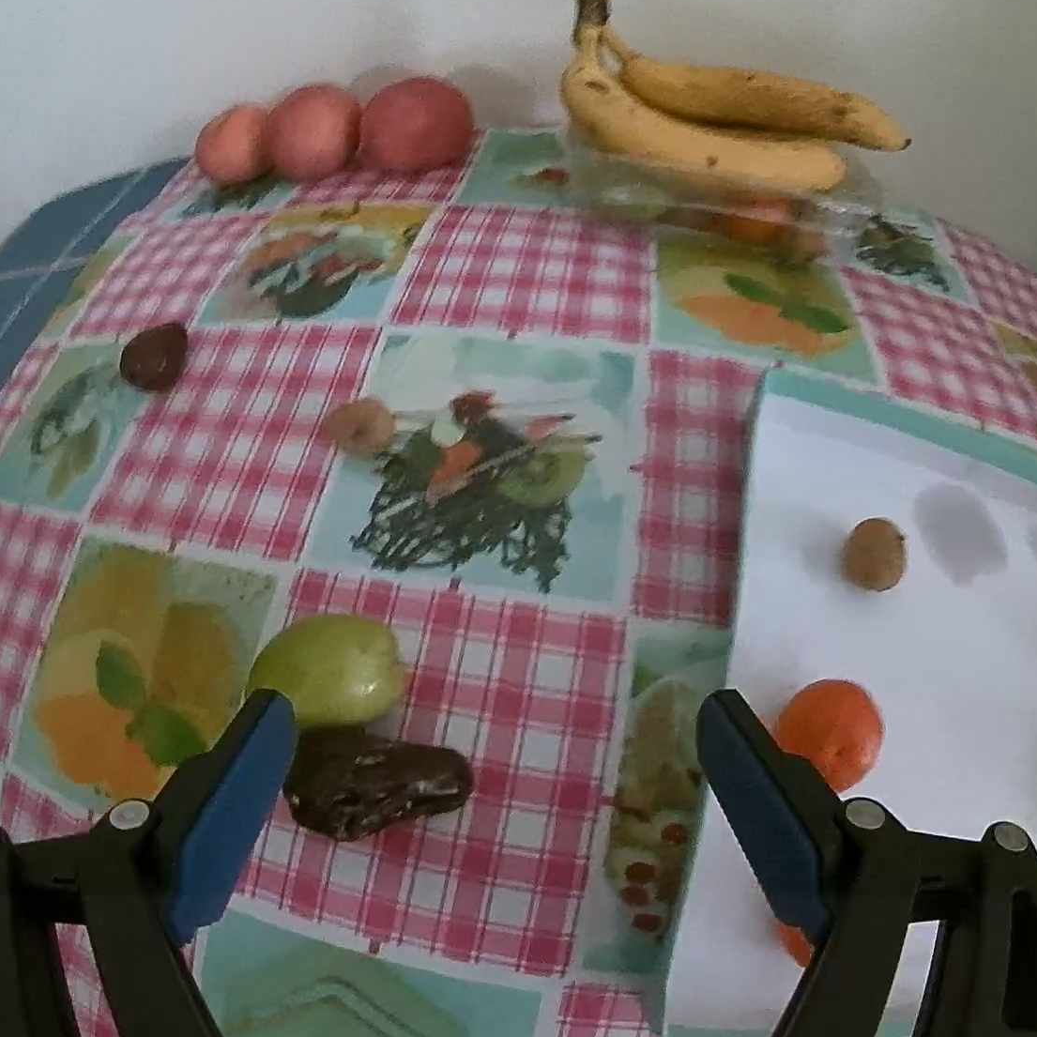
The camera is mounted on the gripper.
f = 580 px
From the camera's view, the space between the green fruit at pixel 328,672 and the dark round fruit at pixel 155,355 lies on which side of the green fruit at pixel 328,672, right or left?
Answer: left
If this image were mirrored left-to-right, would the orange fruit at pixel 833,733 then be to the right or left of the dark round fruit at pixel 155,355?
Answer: left
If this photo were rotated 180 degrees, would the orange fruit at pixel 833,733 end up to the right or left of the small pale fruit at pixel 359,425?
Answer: left
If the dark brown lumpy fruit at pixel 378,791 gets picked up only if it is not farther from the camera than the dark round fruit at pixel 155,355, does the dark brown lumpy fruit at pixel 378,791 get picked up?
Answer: yes
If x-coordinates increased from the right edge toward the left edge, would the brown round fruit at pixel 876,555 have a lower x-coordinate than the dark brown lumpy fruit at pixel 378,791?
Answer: yes
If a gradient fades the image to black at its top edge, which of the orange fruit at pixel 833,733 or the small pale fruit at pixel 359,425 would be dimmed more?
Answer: the small pale fruit
